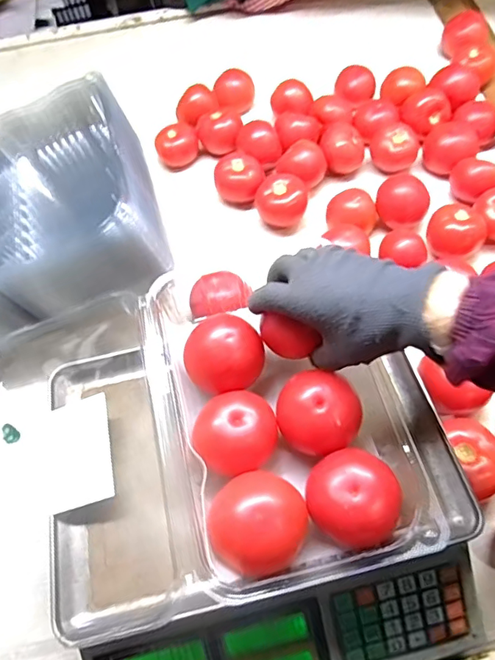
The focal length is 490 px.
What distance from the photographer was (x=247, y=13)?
105.1cm

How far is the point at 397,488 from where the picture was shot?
369 mm

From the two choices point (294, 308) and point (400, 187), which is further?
point (400, 187)

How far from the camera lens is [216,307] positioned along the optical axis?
0.593m

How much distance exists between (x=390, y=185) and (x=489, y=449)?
1.239ft

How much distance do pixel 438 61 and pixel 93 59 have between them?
0.685m

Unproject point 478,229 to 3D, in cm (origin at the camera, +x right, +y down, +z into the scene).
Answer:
(29.6, -12.9, 62.5)

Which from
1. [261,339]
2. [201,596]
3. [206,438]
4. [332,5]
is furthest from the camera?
[332,5]

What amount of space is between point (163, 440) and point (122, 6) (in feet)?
8.059

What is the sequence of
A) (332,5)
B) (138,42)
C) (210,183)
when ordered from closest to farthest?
(210,183) → (138,42) → (332,5)

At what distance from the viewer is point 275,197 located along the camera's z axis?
0.678 metres

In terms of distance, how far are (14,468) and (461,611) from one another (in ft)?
1.581

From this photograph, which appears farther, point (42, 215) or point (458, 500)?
point (42, 215)

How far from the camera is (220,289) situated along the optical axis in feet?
1.908

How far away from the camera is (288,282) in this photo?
383mm

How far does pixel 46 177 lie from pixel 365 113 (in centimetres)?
50.0

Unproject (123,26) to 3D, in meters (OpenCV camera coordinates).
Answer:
(-0.267, -0.652, 1.048)

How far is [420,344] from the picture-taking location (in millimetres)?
331

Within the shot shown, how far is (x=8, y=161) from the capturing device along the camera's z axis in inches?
25.69

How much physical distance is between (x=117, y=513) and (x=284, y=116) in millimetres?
631

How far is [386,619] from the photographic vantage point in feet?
1.320

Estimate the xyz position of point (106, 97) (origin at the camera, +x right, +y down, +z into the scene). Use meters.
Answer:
(-0.175, -0.288, 0.606)

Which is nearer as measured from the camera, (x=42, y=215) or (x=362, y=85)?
(x=42, y=215)
